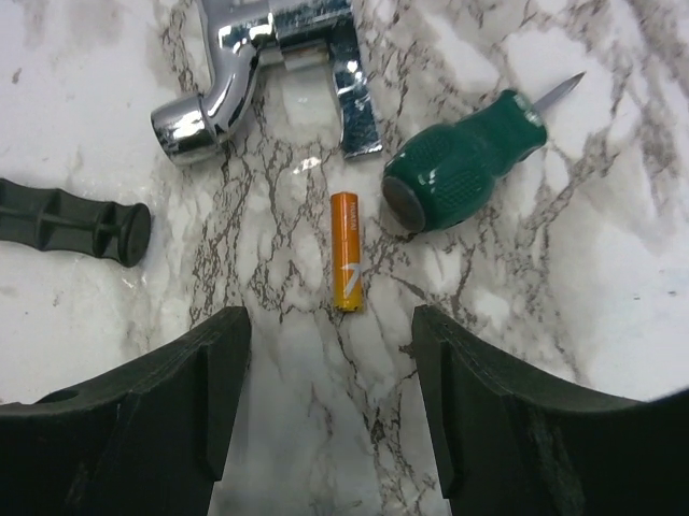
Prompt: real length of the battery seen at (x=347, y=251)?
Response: Somewhere around 4.4 centimetres.

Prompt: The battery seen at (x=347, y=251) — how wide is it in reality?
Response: The battery seen at (x=347, y=251): about 1.0 centimetres.

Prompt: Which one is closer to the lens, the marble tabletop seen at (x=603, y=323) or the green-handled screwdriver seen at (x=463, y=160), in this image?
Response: The closer one is the green-handled screwdriver.

